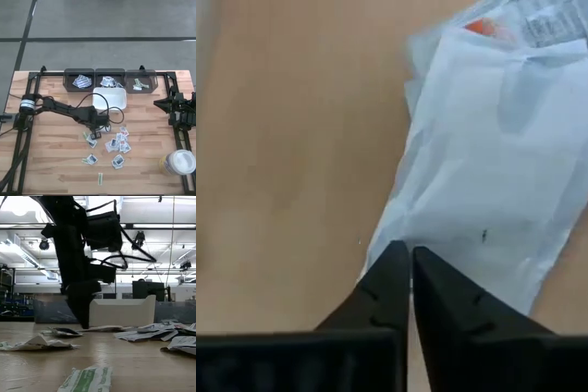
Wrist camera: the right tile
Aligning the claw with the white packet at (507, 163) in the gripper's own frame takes 27 millimeters to the right and 30 millimeters up.
